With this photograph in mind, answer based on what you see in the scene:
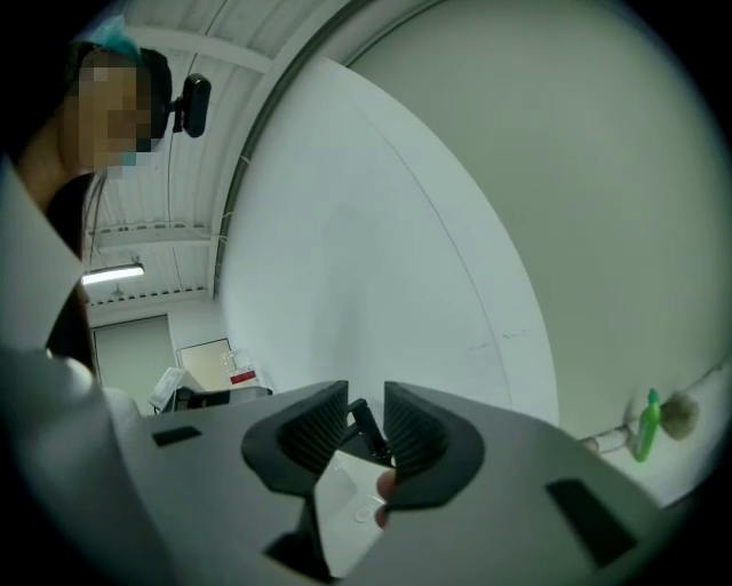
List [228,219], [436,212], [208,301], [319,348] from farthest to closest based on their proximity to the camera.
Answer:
[208,301] → [228,219] → [319,348] → [436,212]

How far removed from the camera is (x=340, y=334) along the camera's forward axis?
0.54 metres

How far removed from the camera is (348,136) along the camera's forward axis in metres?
0.43

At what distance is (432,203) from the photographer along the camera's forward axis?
0.31 m

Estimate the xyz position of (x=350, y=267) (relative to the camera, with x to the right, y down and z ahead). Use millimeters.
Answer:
(-45, -72, 478)

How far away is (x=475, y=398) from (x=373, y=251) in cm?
41.1

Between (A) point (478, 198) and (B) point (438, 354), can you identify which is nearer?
(A) point (478, 198)

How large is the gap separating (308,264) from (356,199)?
295 millimetres

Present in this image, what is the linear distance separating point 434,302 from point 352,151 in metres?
0.48

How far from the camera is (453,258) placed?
30.8cm

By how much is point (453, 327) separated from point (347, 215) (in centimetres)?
39.7

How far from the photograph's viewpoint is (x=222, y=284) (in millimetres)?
2126

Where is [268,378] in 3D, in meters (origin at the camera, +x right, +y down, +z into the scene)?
(-0.760, 0.659, 1.149)

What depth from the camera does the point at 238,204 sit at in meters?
1.25

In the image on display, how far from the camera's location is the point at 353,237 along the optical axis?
45.7cm

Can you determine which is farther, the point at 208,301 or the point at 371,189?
the point at 208,301

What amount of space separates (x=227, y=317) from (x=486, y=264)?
118.45 inches

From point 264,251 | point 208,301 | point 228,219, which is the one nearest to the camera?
point 264,251

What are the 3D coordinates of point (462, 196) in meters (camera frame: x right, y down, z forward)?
(0.180, -0.182, 0.276)

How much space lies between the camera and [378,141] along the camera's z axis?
0.37 m

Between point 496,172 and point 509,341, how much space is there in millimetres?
306

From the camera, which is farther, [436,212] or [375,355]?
[375,355]

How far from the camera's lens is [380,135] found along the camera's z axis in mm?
361
